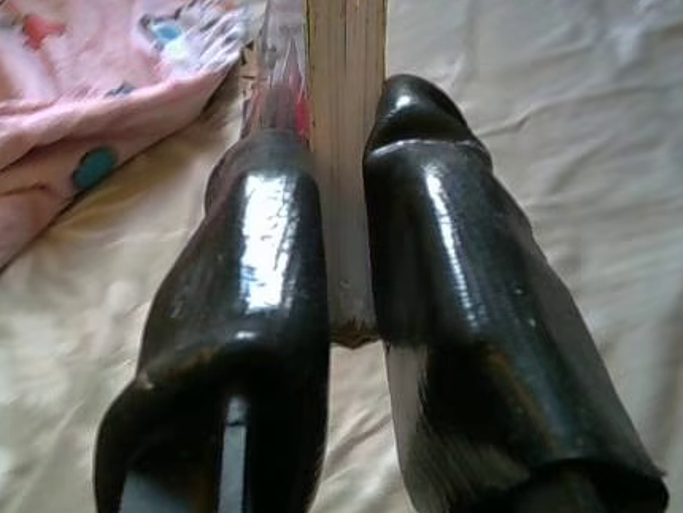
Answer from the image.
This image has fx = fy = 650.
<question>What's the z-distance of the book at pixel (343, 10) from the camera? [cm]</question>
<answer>7.7 cm</answer>
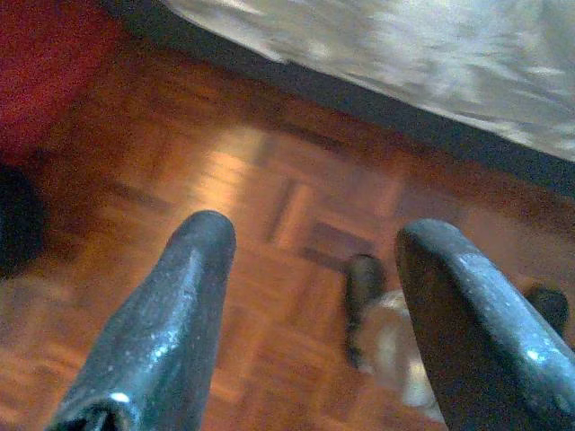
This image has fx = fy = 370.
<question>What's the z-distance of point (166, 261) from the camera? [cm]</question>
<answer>7.1 cm</answer>
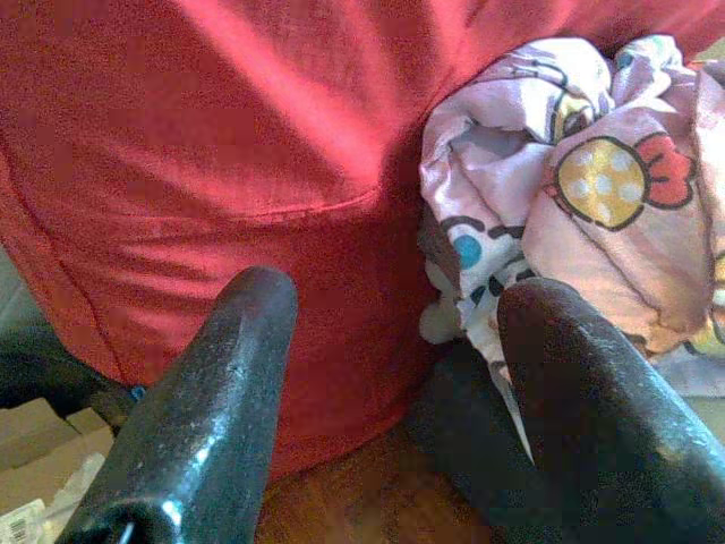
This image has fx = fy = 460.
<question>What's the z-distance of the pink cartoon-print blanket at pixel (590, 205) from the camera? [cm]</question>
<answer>31.8 cm</answer>
